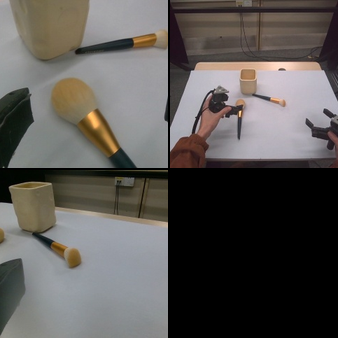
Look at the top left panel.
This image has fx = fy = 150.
**how far behind the cup at column 50, row 27, depth-wise, is the surface at column 120, row 28 (millimetres)? Leave out the unit.**
125

**Which is nearer to the camera, would you say: the small brush at column 123, row 43 or the surface at column 69, row 39?**
surface at column 69, row 39

**Along the camera's viewing axis, how much farther is the surface at column 126, row 103 than the surface at column 32, row 21 (millimetres)? Leave out the unit.**
37

**How far from the camera would you say the surface at column 40, row 80 is (millimetres)? Leave out the unit.**
201

**How long would a straight line from the small brush at column 123, row 43 to the surface at column 143, row 159 be (millimetres)? Leave out the unit.**
171

**Please verify whether the lens is less than 100 mm from the surface at column 62, row 85. True or false?**
false

